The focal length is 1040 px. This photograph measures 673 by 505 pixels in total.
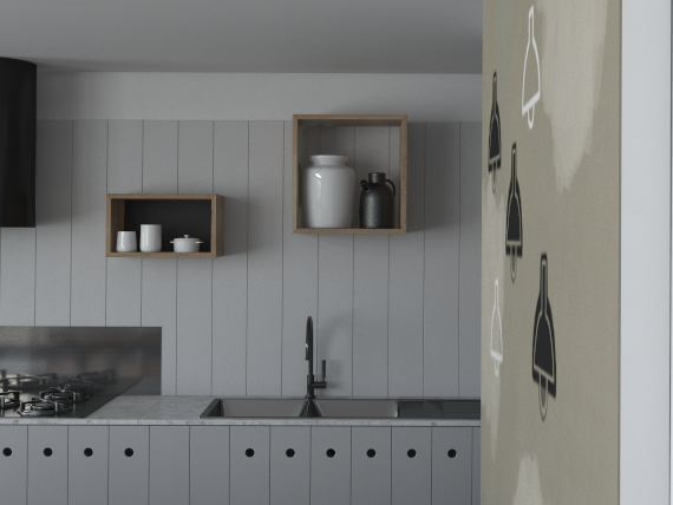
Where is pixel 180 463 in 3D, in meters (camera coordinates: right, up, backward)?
(-0.59, -0.79, -3.98)

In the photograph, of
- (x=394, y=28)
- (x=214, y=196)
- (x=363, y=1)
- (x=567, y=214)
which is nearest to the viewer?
(x=567, y=214)

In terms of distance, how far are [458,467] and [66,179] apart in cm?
207

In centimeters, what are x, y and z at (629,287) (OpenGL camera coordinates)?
(32, -4, -115)

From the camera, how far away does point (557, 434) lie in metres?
1.50

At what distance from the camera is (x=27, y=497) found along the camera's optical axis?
13.1 ft

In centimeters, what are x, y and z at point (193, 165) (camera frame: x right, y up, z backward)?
(-62, 38, -452)

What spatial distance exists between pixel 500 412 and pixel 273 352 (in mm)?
2493

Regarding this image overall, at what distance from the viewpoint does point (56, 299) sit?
14.9 ft

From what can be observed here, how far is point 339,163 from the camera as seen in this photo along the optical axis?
431cm

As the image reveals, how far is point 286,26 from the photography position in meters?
3.48

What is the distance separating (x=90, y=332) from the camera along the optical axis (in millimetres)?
4549

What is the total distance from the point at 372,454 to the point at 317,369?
436 mm

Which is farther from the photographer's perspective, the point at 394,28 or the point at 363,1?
the point at 394,28

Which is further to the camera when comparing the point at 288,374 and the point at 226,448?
the point at 288,374

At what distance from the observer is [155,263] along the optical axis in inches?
179

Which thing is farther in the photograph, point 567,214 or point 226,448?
point 226,448

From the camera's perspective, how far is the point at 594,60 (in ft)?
4.14

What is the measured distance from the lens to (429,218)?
4507 mm

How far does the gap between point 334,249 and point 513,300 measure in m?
2.60

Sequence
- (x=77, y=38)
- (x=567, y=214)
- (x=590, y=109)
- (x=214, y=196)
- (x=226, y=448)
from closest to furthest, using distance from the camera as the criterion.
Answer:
(x=590, y=109) → (x=567, y=214) → (x=77, y=38) → (x=226, y=448) → (x=214, y=196)

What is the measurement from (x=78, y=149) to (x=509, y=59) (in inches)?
115

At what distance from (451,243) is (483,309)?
2.12m
